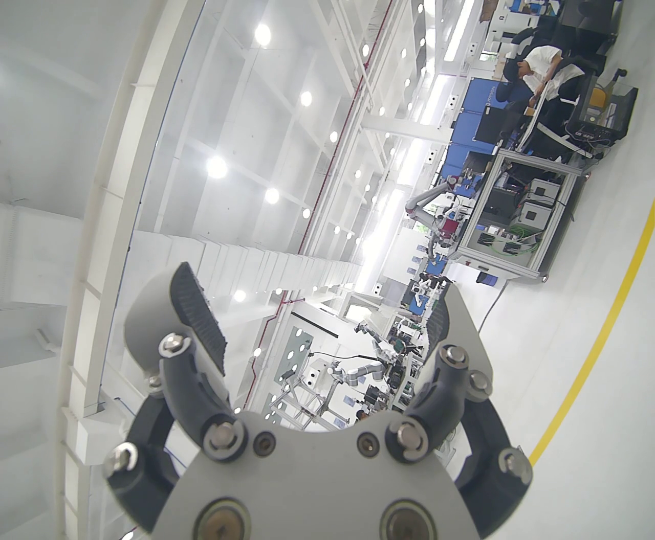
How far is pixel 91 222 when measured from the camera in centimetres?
256.4

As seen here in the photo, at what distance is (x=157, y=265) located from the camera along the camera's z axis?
10.725ft

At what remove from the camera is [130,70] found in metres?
2.257
